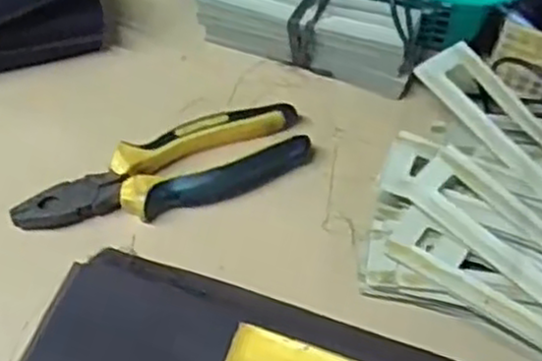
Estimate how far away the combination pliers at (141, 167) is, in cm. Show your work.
Edge pixels: (11, 221), (308, 136)
True size across the line of sight ≈ 20.8 cm
Apparent size = √((308 - 11)² + (221 - 136)²) = 309 px
Focal length ≈ 720 px
Depth = focal length × true size / apparent size = 720 × 20.8 / 309 = 48.5 cm
